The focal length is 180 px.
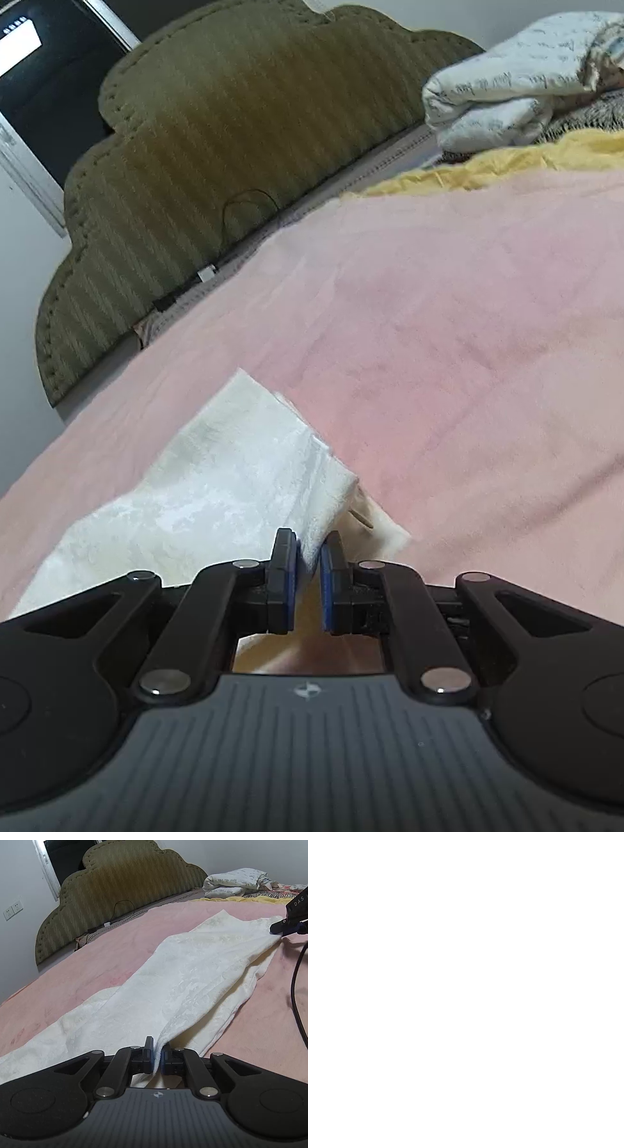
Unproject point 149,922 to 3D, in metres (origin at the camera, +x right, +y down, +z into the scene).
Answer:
(-0.018, -0.285, 0.653)

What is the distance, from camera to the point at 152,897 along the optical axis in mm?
1619

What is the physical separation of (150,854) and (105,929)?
3.438 ft

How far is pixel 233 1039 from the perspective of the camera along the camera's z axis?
0.141 meters

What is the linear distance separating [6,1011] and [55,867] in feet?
4.513

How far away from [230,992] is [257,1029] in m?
0.050

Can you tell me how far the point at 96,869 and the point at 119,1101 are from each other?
1.699m

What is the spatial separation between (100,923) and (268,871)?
1.949m

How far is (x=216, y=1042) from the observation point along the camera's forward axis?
14.4 centimetres

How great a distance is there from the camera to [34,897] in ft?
3.383

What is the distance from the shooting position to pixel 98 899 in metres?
1.321

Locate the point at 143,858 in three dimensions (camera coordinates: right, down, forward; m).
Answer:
(-0.104, -1.399, 1.400)

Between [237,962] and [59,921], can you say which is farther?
[59,921]

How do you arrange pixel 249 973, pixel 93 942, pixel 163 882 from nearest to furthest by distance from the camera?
pixel 249 973
pixel 93 942
pixel 163 882

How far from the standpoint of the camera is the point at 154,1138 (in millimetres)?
40

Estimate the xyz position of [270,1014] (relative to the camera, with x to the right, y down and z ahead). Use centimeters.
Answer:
(11.7, 2.0, 14.6)

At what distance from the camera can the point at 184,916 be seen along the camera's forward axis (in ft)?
1.866

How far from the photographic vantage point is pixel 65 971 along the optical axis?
0.525 metres

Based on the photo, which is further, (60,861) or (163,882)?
(163,882)

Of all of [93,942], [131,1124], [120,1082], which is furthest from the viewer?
[93,942]

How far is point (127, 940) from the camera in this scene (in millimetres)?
549

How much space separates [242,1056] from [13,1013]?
601 millimetres

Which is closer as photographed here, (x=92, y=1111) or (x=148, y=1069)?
(x=92, y=1111)
